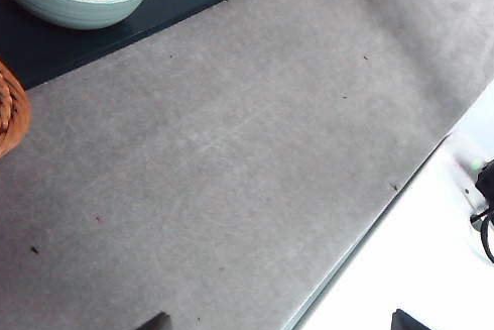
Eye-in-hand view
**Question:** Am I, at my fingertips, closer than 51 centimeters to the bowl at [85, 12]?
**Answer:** yes

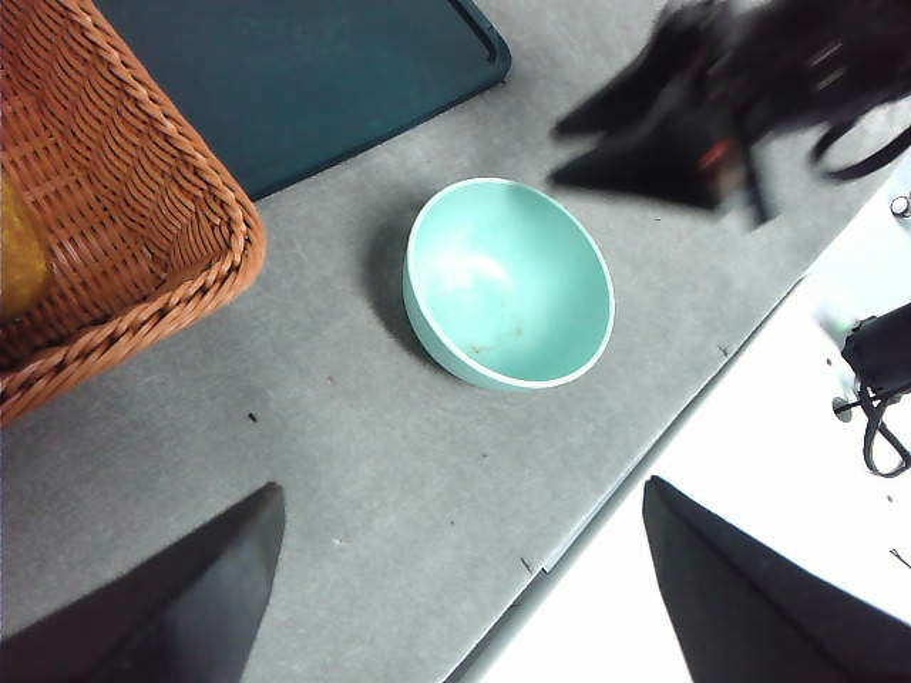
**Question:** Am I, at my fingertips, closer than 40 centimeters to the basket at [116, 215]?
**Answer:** yes

